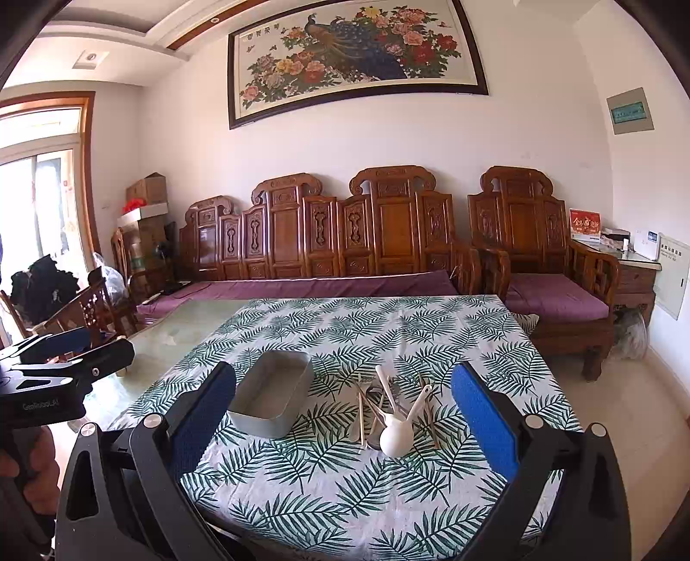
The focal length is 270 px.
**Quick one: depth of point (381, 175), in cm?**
Roughly 146.8 centimeters from the viewpoint.

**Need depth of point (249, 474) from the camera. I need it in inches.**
Roughly 12.9 inches from the viewpoint.

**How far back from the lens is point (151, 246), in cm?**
I'd estimate 172.5 centimeters.

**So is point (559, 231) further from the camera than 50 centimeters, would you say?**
yes

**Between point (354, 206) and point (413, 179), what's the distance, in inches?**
About 15.7 inches.

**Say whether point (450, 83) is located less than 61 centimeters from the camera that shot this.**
no

